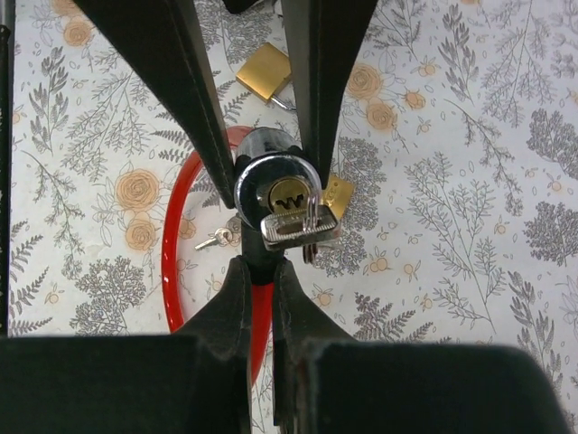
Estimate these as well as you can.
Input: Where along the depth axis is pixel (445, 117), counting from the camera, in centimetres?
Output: 38.7 centimetres.
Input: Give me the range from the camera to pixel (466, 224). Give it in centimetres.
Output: 36.5 centimetres.
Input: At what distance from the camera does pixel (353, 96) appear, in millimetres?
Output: 383 millimetres.
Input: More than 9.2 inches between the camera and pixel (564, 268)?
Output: Yes.
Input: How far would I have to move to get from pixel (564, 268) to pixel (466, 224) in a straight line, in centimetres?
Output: 9.7 centimetres.
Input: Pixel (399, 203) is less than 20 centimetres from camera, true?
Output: No.
